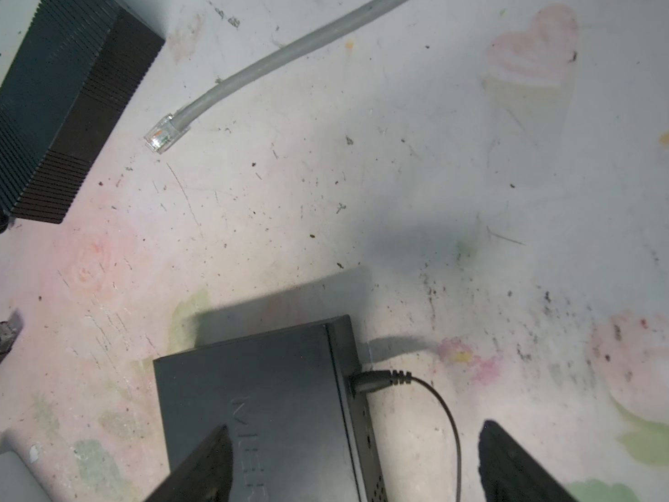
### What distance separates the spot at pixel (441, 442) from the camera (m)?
About 0.138 metres

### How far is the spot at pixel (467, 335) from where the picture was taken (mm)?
About 137 millimetres

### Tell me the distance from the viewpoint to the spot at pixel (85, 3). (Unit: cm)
About 19.0 centimetres

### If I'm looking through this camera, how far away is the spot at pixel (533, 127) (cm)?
About 13.3 centimetres

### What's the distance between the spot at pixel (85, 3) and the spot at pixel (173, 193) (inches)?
About 4.3 inches

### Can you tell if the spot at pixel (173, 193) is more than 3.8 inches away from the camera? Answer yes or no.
Yes

